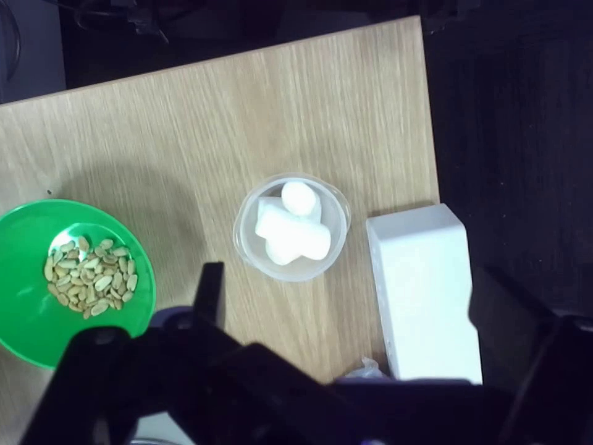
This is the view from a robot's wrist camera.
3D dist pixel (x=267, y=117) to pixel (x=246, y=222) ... 4.3 inches
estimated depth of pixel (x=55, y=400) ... 3.3 inches
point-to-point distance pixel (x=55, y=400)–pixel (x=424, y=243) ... 13.7 inches
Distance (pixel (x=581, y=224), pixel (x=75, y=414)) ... 58.5 inches
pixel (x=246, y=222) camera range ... 15.1 inches
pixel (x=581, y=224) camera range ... 51.7 inches
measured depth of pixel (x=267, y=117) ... 16.7 inches
